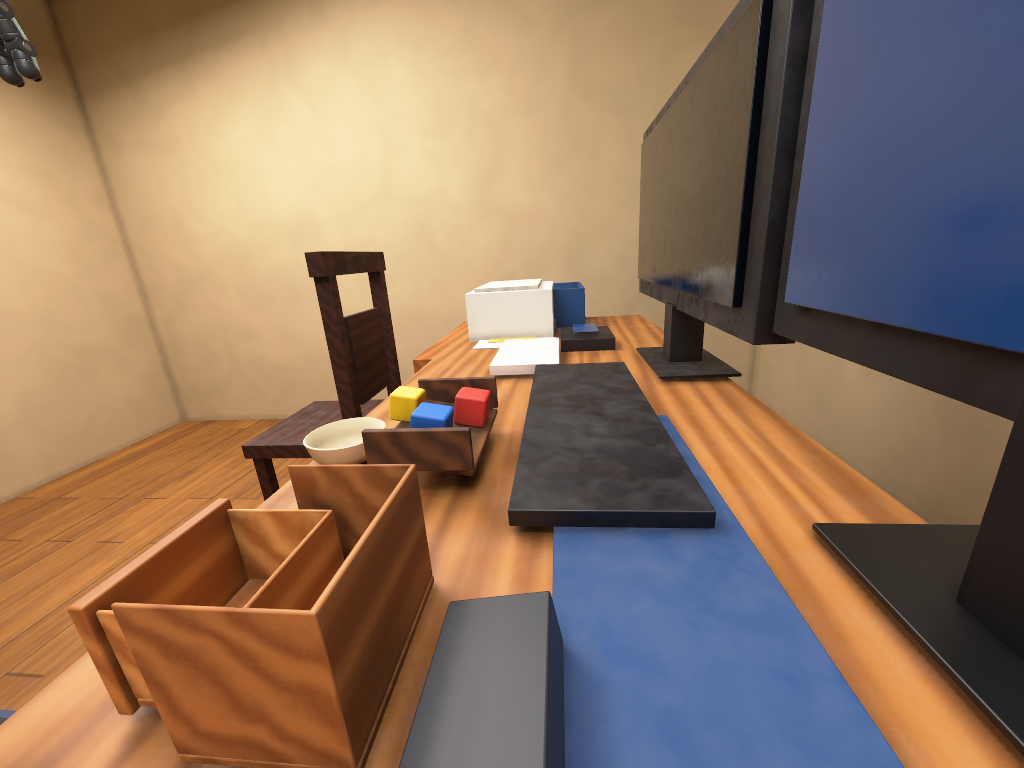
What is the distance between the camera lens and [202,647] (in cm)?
22.9

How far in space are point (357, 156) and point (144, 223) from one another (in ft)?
5.258

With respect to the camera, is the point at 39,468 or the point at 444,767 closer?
the point at 444,767

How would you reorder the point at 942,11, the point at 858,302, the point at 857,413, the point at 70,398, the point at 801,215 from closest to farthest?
the point at 942,11 < the point at 858,302 < the point at 801,215 < the point at 857,413 < the point at 70,398

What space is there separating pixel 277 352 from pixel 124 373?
0.977 meters

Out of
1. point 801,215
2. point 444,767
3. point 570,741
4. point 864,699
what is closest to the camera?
point 444,767

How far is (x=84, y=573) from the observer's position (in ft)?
5.210

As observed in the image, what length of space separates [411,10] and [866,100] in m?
2.725

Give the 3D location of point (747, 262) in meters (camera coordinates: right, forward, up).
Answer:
(0.358, 0.619, 0.185)

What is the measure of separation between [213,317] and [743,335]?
3.413m

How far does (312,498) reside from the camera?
38.3 cm

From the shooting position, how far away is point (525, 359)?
3.566ft

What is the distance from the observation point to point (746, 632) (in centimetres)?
31.4

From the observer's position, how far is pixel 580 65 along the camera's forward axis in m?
2.231

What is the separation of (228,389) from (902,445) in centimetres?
393.0

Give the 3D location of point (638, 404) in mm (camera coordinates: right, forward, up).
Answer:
(226, 727, -37)

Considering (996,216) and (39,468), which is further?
(39,468)

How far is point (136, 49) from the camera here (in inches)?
96.13

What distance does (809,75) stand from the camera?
488mm

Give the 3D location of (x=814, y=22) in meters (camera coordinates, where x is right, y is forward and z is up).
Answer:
(0.354, 0.476, 0.423)

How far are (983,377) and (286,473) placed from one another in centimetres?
258.9

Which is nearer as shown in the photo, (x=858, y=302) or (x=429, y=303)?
(x=858, y=302)

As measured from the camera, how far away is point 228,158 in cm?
257.6
